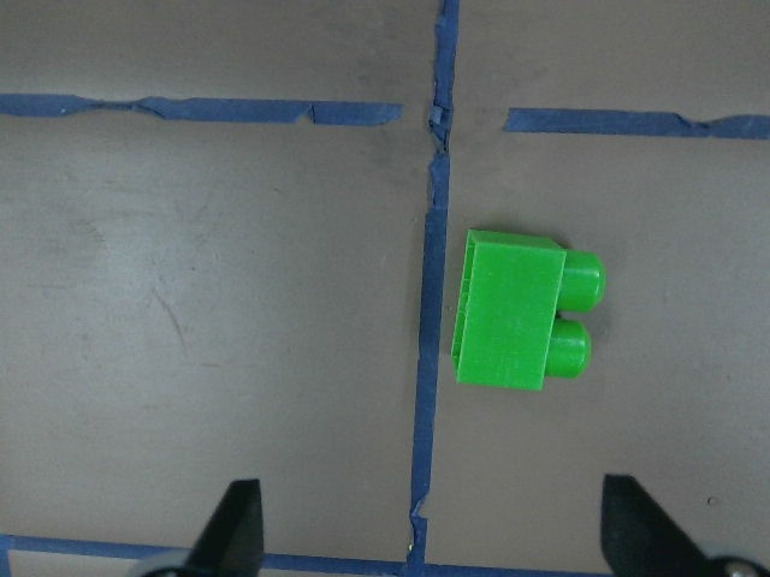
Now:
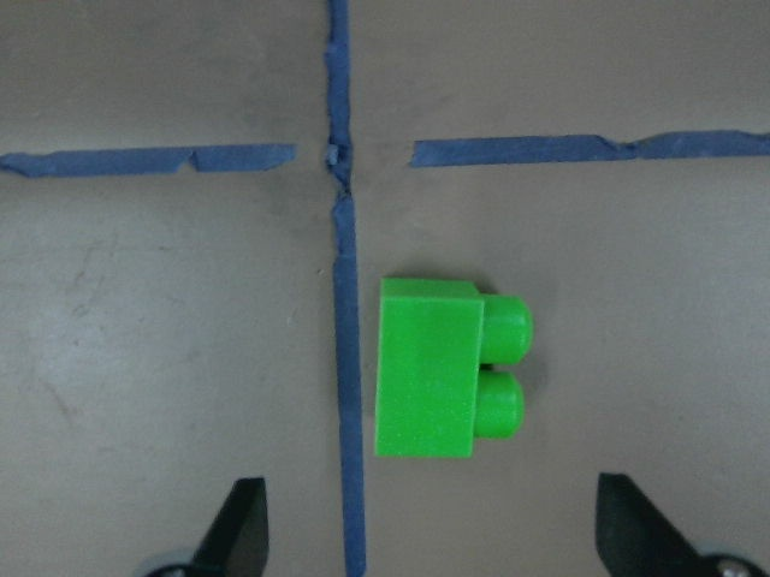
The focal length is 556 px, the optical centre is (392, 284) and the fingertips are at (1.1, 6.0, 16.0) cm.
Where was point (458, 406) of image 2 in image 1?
[534, 345]
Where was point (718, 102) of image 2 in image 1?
out of view
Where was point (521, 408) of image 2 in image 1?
[588, 352]
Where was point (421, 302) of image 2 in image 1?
[509, 249]
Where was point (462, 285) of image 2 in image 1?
[543, 240]
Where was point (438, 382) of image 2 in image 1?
[519, 322]
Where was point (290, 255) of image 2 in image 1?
[389, 203]
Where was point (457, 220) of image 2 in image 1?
[542, 182]
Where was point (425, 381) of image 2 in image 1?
[507, 320]
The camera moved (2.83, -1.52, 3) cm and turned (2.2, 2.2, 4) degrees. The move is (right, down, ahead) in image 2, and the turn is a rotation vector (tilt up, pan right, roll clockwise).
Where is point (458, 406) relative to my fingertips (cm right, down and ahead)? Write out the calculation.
Match in image 1: (534, 345)
Lens distortion: small
Corrected for the turn = (534, 345) rotated by (-2.2, -2.2, -4) degrees = (517, 357)
Disparity in x = 517 − 458 = 59 px
Pixels from centre = 517 − 392 = 125 px
Depth = (focal length × move right − pixels from centre × move ahead) / disparity = (556 × 2.83 − 125 × 3) / 59 = (1573.48 − 375) / 59 = 1198.48 / 59 = 20.3 cm
Right of the camera = (x − centre x) × depth / focal length = (458 − 392) × 20.3 / 556 = 2.4 cm
Down from the camera = (y − centre y) × depth / focal length = (406 − 284) × 20.3 / 556 = 4.5 cm
From the fingertips = (right, down, depth) − fingertips = (2.4, 4.5, 20.3) − (1.1, 6.0, 16.0) = (1.3, -1.5, 4.3) cm
Would closing now pinch that exact spot? no
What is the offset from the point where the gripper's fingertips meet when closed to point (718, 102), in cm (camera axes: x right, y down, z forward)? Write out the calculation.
Match in image 1: out of view, so can't triangulate
Estimated depth ≈ 21.4 cm
Right of the camera = (x − centre x) × depth / focal length = (718 − 392) × 21.4 / 556 = 12.5 cm
Down from the camera = (y − centre y) × depth / focal length = (102 − 284) × 21.4 / 556 = -7.0 cm
From the fingertips = (right, down, depth) − fingertips = (12.5, -7.0, 21.4) − (1.1, 6.0, 16.0) = (11.4, -13.0, 5.4) cm
Would closing now pinch that exact spot? no
